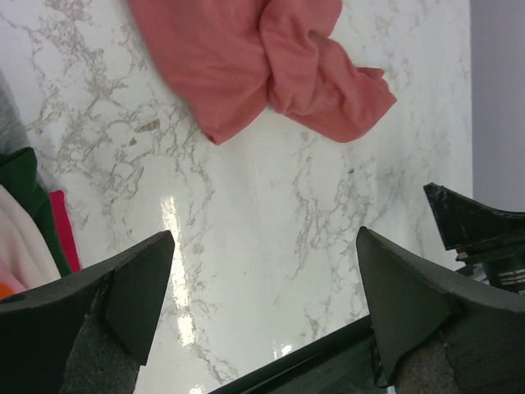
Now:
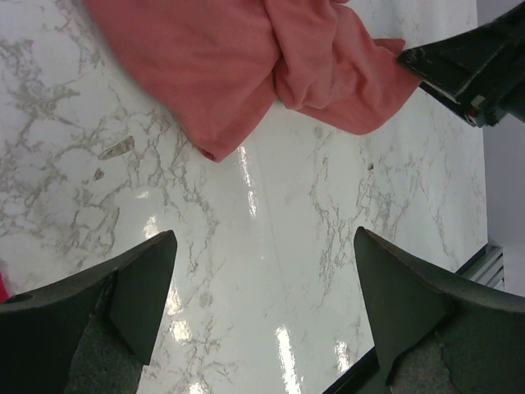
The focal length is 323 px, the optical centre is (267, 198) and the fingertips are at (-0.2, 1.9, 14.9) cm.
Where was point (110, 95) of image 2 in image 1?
[148, 89]
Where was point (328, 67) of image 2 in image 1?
[310, 84]
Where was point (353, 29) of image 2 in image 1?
[338, 58]
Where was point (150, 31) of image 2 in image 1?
[179, 49]
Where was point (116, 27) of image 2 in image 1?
[157, 45]
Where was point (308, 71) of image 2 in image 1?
[292, 85]
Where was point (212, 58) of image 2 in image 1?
[220, 70]
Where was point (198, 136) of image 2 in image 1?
[205, 124]
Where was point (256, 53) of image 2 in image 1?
[252, 69]
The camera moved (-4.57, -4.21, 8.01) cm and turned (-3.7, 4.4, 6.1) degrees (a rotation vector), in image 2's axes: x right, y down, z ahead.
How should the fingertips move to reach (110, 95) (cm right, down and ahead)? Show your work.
Match in image 1: (148, 89)
Lens distortion: small
Without the rotation = (148, 89) rotated by (3.7, -4.4, -6.1) degrees = (103, 77)
Disparity in y = 77 - 95 = -18 px
Pixels from centre = 77 - 198 = -121 px
Depth = (focal length * move down - pixels from centre * move ahead) / disparity = (323 * (-4.21) - (-121) * 8.01) / (-18) = (-1359.83 - (-969.21)) / (-18) = -390.62 / (-18) = 21.7 cm
Right of the camera = (x - centre x) * depth / focal length = (110 - 267) * 21.7 / 323 = -10.5 cm
Down from the camera = (y - centre y) * depth / focal length = (95 - 198) * 21.7 / 323 = -6.9 cm
From the fingertips = (right, down, depth) - fingertips = (-10.5, -6.9, 21.7) - (-0.2, 1.9, 14.9) = (-10.3, -8.8, 6.8) cm
Would closing now pinch that exact spot? no
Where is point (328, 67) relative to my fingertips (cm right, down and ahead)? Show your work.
Match in image 1: (310, 84)
Lens distortion: small
Without the rotation = (310, 84) rotated by (3.7, -4.4, -6.1) degrees = (272, 58)
Disparity in x = 272 - 328 = -56 px
Pixels from centre = 272 - 267 = 5 px
Depth = (focal length * move right - pixels from centre * move ahead) / disparity = (323 * (-4.57) - 5 * 8.01) / (-56) = (-1476.11 - 40.05) / (-56) = -1516.16 / (-56) = 27.1 cm
Right of the camera = (x - centre x) * depth / focal length = (328 - 267) * 27.1 / 323 = 5.1 cm
Down from the camera = (y - centre y) * depth / focal length = (67 - 198) * 27.1 / 323 = -11.0 cm
From the fingertips = (right, down, depth) - fingertips = (5.1, -11.0, 27.1) - (-0.2, 1.9, 14.9) = (5.3, -12.9, 12.2) cm
Would closing now pinch that exact spot? no
